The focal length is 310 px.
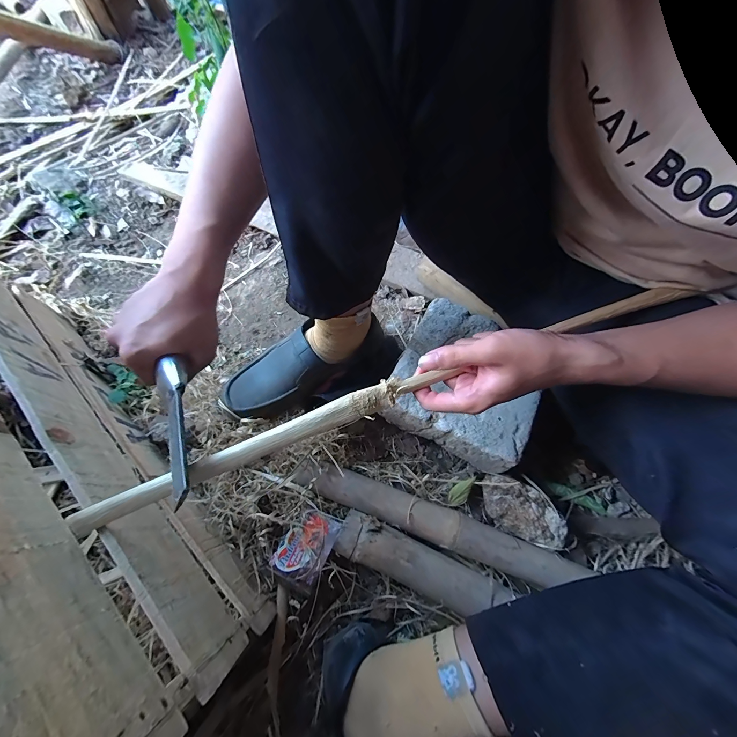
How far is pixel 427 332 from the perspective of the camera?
0.454m

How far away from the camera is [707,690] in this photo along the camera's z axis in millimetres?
232

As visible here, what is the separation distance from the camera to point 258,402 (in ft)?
1.492

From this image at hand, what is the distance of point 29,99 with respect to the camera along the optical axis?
0.792 meters

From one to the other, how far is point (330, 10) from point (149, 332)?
267 millimetres

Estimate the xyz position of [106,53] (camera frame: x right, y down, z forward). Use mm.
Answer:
(-698, -838, 829)

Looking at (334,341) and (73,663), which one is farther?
(334,341)

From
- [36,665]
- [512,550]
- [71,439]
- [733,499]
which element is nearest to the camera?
[36,665]

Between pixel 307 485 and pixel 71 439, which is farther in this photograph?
pixel 307 485

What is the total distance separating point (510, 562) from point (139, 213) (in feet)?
3.104

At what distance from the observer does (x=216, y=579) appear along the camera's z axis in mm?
333

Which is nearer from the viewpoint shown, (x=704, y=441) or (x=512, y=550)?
(x=704, y=441)

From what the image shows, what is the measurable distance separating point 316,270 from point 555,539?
438mm

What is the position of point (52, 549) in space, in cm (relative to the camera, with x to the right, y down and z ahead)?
(-19.3, 11.1, 19.0)

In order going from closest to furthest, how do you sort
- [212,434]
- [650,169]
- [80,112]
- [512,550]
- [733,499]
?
1. [650,169]
2. [733,499]
3. [512,550]
4. [212,434]
5. [80,112]

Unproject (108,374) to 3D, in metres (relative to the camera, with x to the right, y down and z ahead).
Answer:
(-0.409, 0.010, 0.489)

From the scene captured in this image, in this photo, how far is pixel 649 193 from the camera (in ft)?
0.615

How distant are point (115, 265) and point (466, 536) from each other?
0.799 m

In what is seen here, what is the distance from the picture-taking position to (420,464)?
477 mm

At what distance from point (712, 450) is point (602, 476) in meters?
0.232

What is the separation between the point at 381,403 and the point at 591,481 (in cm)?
40.1

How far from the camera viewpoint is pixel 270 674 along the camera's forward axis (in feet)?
1.182

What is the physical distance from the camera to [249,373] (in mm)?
472
